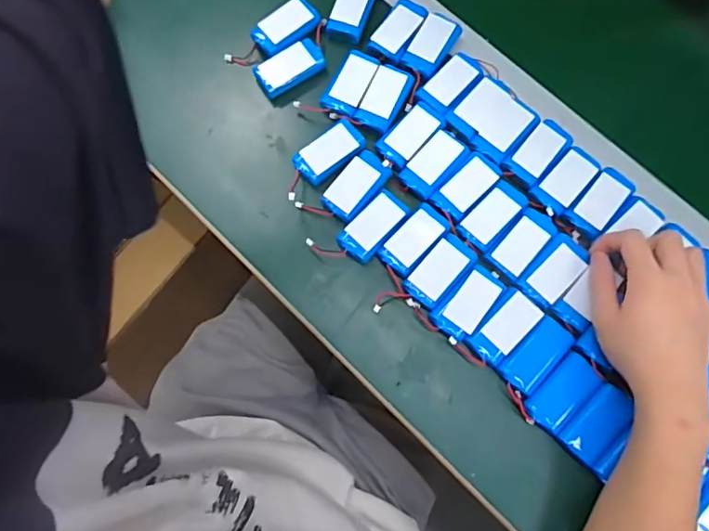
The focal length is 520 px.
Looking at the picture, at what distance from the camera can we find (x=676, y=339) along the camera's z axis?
1.303 ft

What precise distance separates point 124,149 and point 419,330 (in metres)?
0.296

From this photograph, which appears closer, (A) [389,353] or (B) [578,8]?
(A) [389,353]

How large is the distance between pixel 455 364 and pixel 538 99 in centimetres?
27.7

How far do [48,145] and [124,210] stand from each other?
0.260ft

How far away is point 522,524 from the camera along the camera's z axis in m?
0.436

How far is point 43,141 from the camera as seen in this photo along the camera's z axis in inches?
7.98

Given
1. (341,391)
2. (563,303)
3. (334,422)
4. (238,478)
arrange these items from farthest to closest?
1. (341,391)
2. (334,422)
3. (563,303)
4. (238,478)

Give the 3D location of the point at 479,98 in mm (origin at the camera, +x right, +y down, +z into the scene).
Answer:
(122, -162, 507)

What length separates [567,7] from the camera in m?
0.805

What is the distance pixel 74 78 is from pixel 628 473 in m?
0.443

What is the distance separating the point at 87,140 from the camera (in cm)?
22.5

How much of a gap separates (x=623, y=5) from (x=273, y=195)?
629mm

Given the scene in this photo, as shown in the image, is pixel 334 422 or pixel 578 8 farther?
pixel 578 8

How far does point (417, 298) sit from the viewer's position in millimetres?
471

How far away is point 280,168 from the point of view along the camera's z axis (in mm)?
515

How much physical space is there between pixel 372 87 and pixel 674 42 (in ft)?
1.768

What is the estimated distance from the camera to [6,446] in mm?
199

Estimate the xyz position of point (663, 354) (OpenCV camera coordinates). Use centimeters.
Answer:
(23.3, 6.7, 39.3)

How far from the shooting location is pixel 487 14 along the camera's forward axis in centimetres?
83.3

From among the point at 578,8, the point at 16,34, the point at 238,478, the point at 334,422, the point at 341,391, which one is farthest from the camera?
the point at 578,8

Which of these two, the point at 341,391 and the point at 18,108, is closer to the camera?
the point at 18,108

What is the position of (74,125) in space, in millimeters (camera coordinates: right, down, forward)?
(-114, -57, 212)
